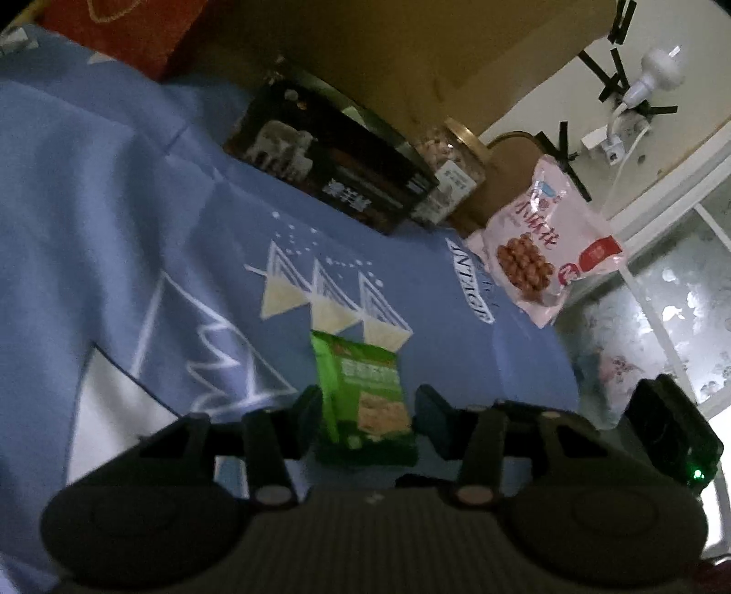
### More than 23 centimetres between the camera and the green snack packet at [365, 402]?
no

### How much distance separates the camera from point [375, 415]? A rough figure will do. Say it as you would aloud.
eighteen centimetres

### Let me check the distance from point [445, 29] to the green snack packet at [365, 402]. A rough figure will do. Say it as you would aloud.
forty-seven centimetres

### How far apart are point [123, 151] and point [375, 415] in real space, point to point? A rough figure will do. Say it as you would aloud.
twenty-three centimetres

